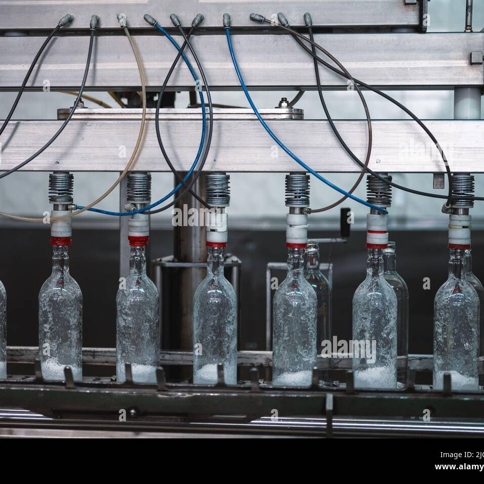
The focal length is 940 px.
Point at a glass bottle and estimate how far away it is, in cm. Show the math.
Location: (401, 307)
Edges: (392, 242), (406, 384)
Size in pixels = sqrt((406 - 392)^2 + (384 - 242)^2) = 143 px
Physical size ≈ 27.6 cm
Distance = focal length * physical size / size in pixels = 940 * 27.6 / 143 = 181.4 cm
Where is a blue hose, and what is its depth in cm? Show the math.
Location: (196, 158)
Edges: (140, 212), (193, 68)
Size in pixels = sqrt((193 - 140)^2 + (212 - 68)^2) = 153 px
Physical size ≈ 26.6 cm
Distance = focal length * physical size / size in pixels = 940 * 26.6 / 153 = 163.4 cm
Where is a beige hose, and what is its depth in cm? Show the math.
Location: (130, 161)
Edges: (60, 219), (143, 65)
Size in pixels = sqrt((143 - 60)^2 + (219 - 65)^2) = 175 px
Physical size ≈ 30.6 cm
Distance = focal length * physical size / size in pixels = 940 * 30.6 / 175 = 164.4 cm
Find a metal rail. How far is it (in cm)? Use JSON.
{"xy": [214, 52], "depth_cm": 169.4}
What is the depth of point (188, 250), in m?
2.111
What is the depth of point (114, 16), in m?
1.714
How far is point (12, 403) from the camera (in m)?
1.609
